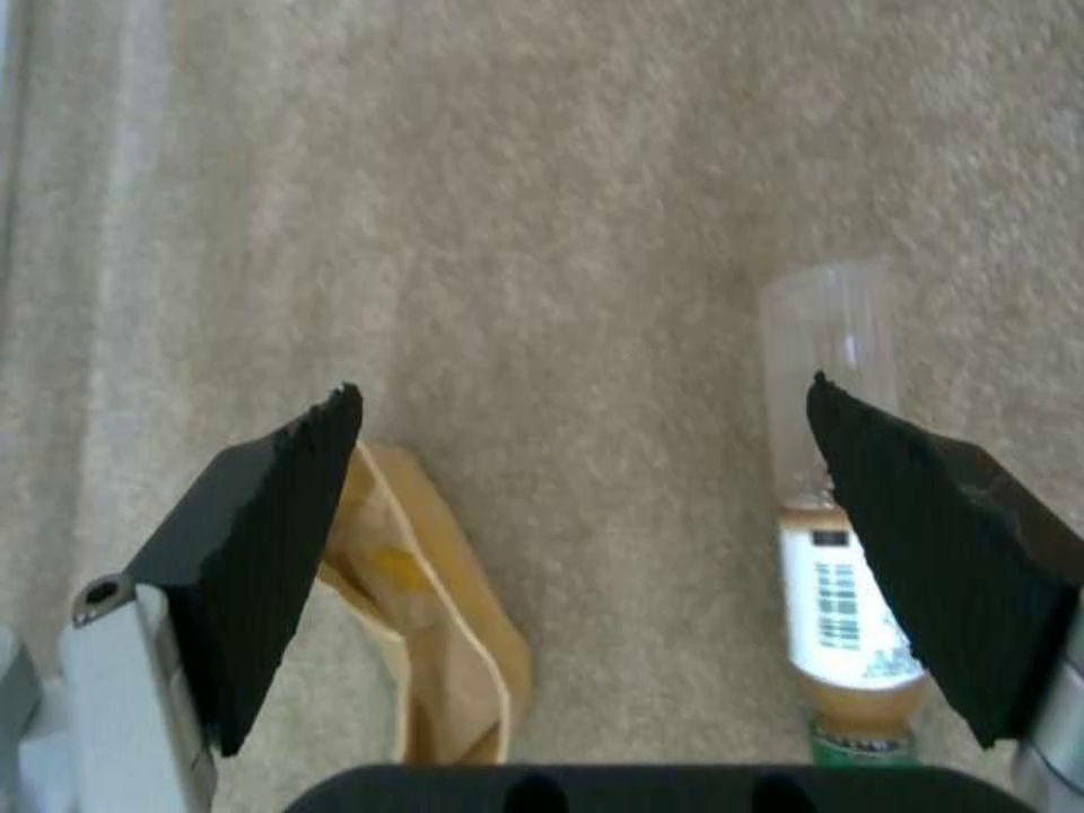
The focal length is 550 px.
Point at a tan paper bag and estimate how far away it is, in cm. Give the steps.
Position in the image: (439, 632)
Endpoints: (366, 629), (487, 577)
Apparent size = √((487 - 366)² + (629 - 577)²) = 132 px
Real size ≈ 6.9 cm
Depth = focal length · real size / apparent size = 550 · 6.9 / 132 = 28.8 cm
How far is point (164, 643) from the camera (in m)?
0.067
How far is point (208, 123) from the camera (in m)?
0.450
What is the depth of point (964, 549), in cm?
8.2
